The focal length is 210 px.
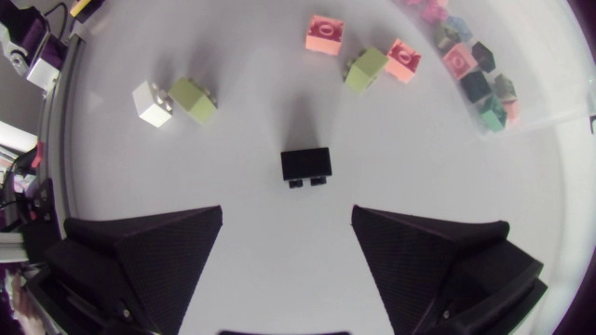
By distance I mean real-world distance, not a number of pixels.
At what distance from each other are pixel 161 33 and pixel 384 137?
28.0cm

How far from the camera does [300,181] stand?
15.9 centimetres

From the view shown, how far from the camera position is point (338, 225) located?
15.8 centimetres

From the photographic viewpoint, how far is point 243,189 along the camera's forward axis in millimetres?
164

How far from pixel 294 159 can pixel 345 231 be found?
2.90 inches

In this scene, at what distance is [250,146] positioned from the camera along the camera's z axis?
0.558 feet

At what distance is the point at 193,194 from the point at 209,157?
1.33 inches

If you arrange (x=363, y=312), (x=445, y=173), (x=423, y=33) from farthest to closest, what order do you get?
(x=423, y=33) → (x=445, y=173) → (x=363, y=312)

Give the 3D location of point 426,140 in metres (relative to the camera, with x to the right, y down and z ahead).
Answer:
(0.128, -0.016, 0.170)

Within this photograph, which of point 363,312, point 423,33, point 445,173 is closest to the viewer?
point 363,312

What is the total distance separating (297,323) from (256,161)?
148 millimetres

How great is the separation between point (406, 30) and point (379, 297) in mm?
289

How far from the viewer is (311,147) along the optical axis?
0.17 metres

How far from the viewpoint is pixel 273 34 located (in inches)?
7.48

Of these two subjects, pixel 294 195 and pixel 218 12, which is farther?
pixel 218 12

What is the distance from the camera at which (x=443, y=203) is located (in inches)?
6.26

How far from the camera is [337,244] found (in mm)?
156

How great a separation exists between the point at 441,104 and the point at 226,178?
0.22m

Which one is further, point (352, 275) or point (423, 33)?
point (423, 33)

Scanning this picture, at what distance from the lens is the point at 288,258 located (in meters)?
0.15

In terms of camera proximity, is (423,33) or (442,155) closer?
(442,155)

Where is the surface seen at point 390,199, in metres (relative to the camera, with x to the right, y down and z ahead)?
(0.085, 0.036, 0.161)

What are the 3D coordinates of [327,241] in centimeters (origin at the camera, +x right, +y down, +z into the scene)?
(3.0, 6.7, 15.6)
